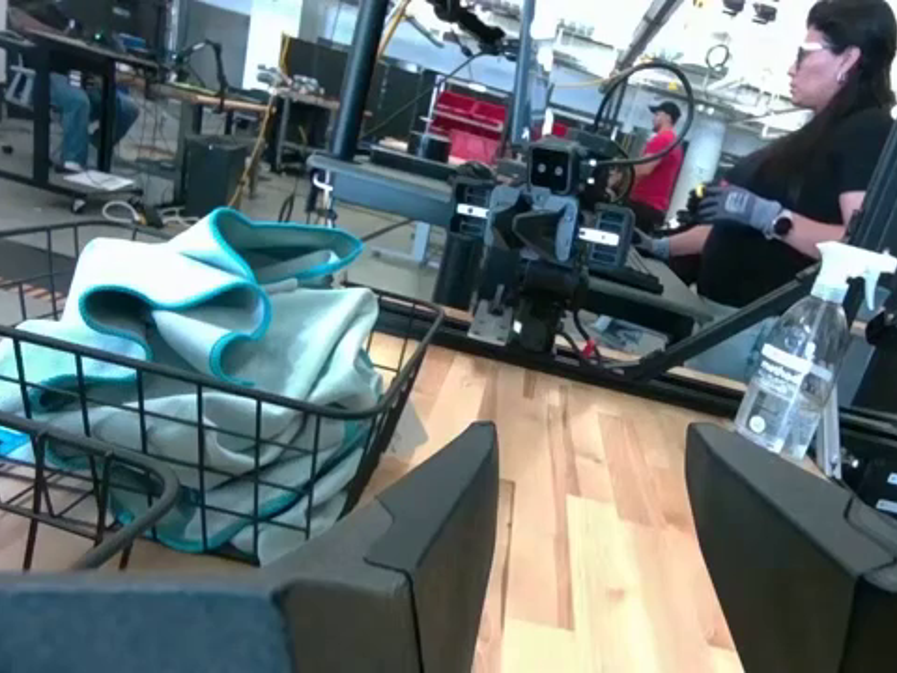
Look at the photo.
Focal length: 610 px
The fingertips would draw even with the cloth at pixel (221, 316) after a forward move of 234 millimetres.
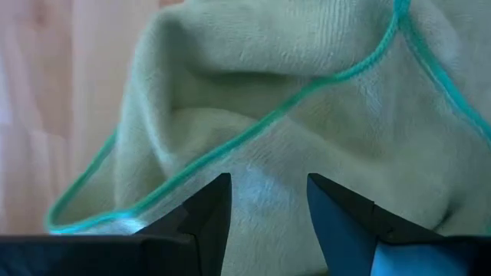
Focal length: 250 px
The fingertips would draw even with the towel at pixel (285, 89) after a forward move of 43 millimetres.
